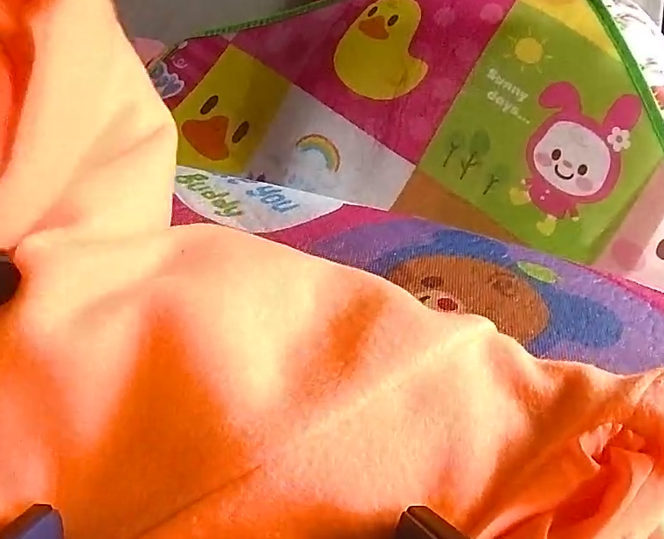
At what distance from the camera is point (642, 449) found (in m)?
0.129

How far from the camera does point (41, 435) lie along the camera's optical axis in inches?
4.75

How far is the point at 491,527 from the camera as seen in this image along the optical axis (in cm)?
12.5

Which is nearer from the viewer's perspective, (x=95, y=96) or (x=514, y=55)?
(x=95, y=96)

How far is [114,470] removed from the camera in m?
0.124

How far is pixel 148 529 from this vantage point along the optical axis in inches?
4.53

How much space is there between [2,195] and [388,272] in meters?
0.219

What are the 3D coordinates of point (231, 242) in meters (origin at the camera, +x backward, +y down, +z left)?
(-0.169, -0.007, 0.026)

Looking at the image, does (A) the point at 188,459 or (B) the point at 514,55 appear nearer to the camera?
(A) the point at 188,459

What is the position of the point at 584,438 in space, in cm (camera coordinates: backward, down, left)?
(-13.0, 3.4, -5.6)

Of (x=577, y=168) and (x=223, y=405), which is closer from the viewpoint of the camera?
(x=223, y=405)

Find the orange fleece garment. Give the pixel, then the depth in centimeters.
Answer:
(219, 384), 13.0 centimeters

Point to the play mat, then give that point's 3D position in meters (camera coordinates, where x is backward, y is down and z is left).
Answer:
(525, 122), at (-0.569, -0.136, -0.178)

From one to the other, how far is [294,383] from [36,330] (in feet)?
0.185

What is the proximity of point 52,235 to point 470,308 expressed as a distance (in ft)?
0.694

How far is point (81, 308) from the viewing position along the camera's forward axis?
5.36 inches

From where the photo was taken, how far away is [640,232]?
0.551 meters

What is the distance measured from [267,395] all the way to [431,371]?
40 millimetres

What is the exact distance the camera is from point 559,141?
1.846ft
